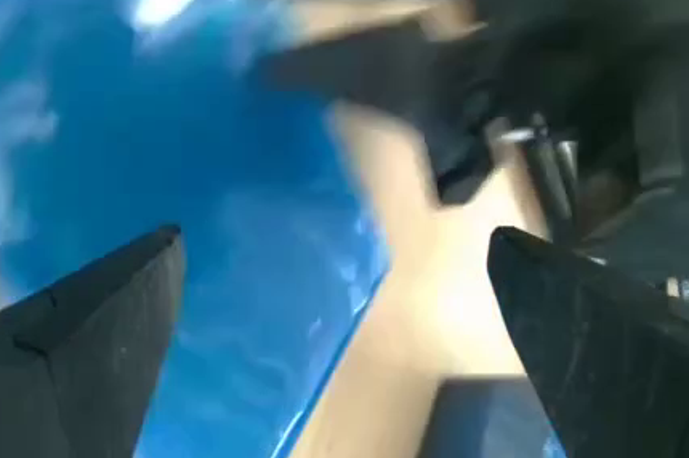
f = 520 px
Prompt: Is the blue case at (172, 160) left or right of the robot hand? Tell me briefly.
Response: The blue case at (172, 160)? left.

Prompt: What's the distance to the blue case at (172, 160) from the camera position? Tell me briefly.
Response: It's roughly 0.163 metres from the lens.

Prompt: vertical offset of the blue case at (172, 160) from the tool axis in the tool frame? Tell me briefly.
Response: Moving 0.003 metres up aligns it.

